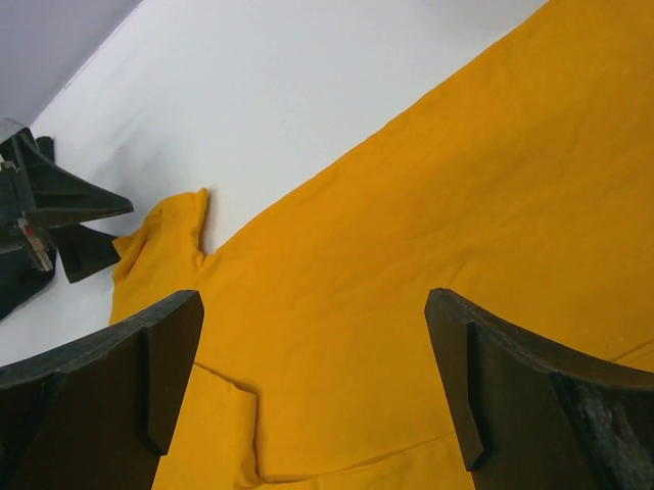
The point at (336, 116) is it farther from camera than the point at (614, 89)? Answer yes or no.
=> yes
How far off is the point at (7, 208) from whoever took this picture? Report lengths in centimetres.
=> 35.5 centimetres
I'd like the distance from the camera to the point at (463, 26). Report lengths in centimetres.
=> 28.7 centimetres
Estimate the true distance between the point at (336, 116) and the point at (112, 397). Report lengths in centimetres.
=> 29.2 centimetres
For the point at (616, 286) and the point at (264, 468), whose distance to the camera is larger?
=> the point at (264, 468)
Could you tell me how far apart the point at (264, 468) and the point at (616, 286) really are? Report lengths in centimetres.
=> 28.8 centimetres
